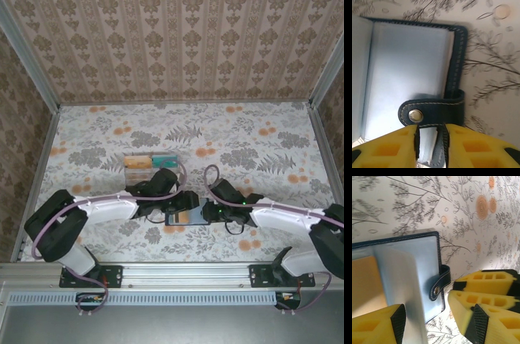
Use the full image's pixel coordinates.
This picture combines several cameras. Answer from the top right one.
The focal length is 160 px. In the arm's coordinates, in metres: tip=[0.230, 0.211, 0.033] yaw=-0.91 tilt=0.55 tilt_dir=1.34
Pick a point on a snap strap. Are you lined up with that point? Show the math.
Snap strap: at (432, 112)
Where the gripper would land: (436, 126)
Offset right in the image ≈ -0.003 m
Offset up in the image ≈ 0.010 m
Image right, in the arm's axes = (cos(yaw), sin(yaw)) = (cos(-0.91), sin(-0.91)) = (0.614, -0.790)
Image up, in the arm's axes = (-sin(yaw), cos(yaw)) = (0.790, 0.614)
Move = offset right × image right + offset up × image up = -0.003 × (0.614, -0.790) + 0.010 × (0.790, 0.614) = (0.006, 0.009) m
Target = tip + move = (0.230, 0.211) + (0.006, 0.009) = (0.236, 0.220) m
Length of the move = √(0.006² + 0.009²) = 0.011 m
Lined up (within 0.02 m)? 0.011 < 0.02, so yes
